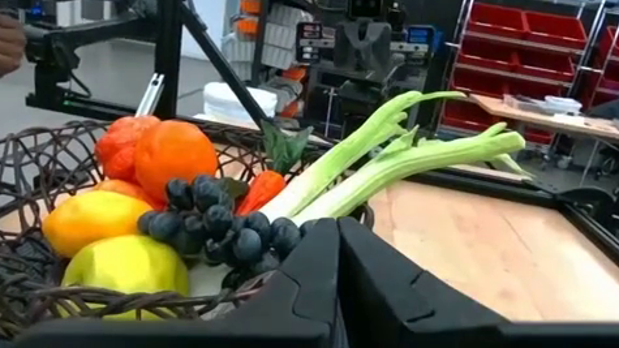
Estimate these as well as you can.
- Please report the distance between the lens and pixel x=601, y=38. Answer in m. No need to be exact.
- 3.63 metres
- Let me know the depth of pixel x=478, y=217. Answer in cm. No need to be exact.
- 64 centimetres
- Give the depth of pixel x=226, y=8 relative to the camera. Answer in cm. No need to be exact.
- 426 centimetres
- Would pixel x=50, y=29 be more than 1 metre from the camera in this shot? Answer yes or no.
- no
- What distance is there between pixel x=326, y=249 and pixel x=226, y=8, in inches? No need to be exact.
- 181 inches
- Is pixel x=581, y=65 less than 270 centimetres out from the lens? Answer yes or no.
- no
